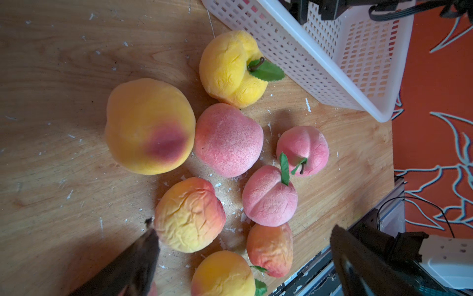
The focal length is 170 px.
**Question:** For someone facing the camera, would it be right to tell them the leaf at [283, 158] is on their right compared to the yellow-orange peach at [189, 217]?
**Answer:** no

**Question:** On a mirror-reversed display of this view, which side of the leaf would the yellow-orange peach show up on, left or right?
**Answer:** right

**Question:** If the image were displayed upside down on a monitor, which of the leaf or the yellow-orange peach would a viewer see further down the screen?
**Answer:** the leaf

